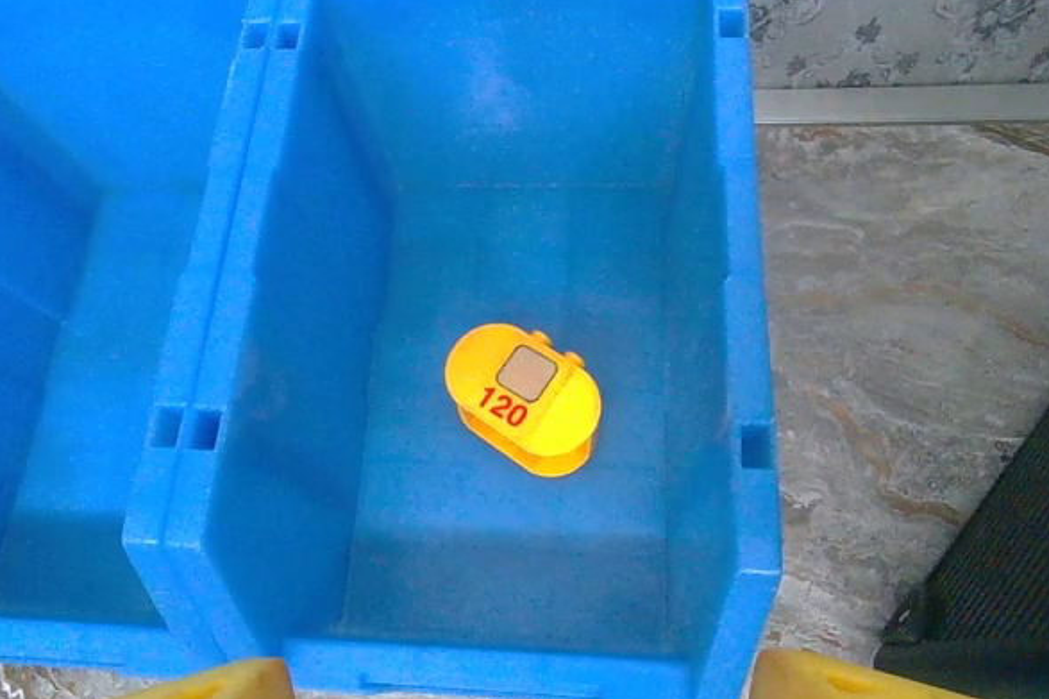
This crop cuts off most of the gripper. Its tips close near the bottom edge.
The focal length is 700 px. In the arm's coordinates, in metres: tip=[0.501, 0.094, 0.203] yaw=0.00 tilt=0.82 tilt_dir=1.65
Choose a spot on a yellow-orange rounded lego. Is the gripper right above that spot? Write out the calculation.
Yellow-orange rounded lego: at (522, 401)
Spot straight below the gripper: (559, 693)
Gap right in the image ≈ -0.011 m
Gap up in the image ≈ 0.102 m
Image right, in the arm's axes = (cos(yaw), sin(yaw)) = (cos(0.00), sin(0.00)) = (1.000, 0.000)
Image up, in the arm's axes = (-sin(yaw), cos(yaw)) = (0.000, 1.000)
Move = gap right × image right + gap up × image up = -0.011 × (1.000, 0.000) + 0.102 × (0.000, 1.000) = (-0.011, 0.102) m
New position = tip + move = (0.501, 0.094) + (-0.011, 0.102) = (0.490, 0.196) m
Distance to move = √((-0.011)² + 0.102²) = 0.103 m
Lined up (within 0.02 m)? 0.103 ≥ 0.02, so no
